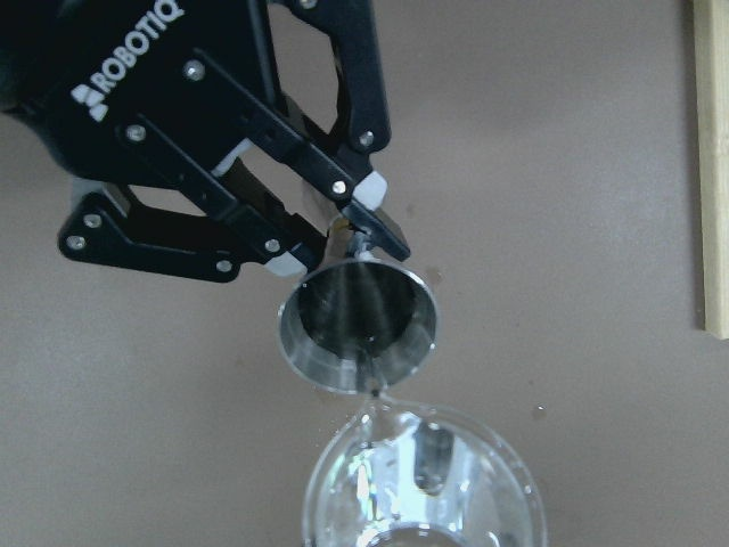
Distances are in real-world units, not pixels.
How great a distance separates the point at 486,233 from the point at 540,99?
9.4 cm

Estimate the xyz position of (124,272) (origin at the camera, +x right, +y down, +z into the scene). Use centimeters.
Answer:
(-16.8, 0.1, 36.7)

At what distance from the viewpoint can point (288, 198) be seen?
1.178 feet

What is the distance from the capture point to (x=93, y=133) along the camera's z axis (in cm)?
15.0

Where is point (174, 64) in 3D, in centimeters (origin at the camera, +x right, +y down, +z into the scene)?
(-5.1, -5.6, 14.2)

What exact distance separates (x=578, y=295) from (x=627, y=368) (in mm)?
77

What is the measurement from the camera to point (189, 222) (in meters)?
0.189

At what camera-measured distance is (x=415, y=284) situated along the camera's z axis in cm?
15.5

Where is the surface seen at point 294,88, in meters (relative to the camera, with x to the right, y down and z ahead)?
(-0.046, -0.118, 0.338)

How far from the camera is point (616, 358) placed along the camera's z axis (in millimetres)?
407

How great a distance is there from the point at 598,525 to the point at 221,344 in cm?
35.7

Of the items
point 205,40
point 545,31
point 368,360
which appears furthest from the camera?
point 545,31

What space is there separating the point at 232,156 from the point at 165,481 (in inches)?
13.77

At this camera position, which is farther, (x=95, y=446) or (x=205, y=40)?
(x=95, y=446)

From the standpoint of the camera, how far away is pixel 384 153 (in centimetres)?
35.2

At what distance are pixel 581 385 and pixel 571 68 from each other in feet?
0.771

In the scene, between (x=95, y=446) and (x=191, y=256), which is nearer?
(x=191, y=256)

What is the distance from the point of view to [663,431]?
16.91 inches

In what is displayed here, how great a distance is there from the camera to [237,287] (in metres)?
0.375

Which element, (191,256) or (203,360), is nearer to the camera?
(191,256)

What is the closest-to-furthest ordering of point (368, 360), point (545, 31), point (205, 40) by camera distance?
point (205, 40), point (368, 360), point (545, 31)

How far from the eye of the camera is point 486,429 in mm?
420

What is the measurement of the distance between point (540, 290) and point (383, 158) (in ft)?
0.494
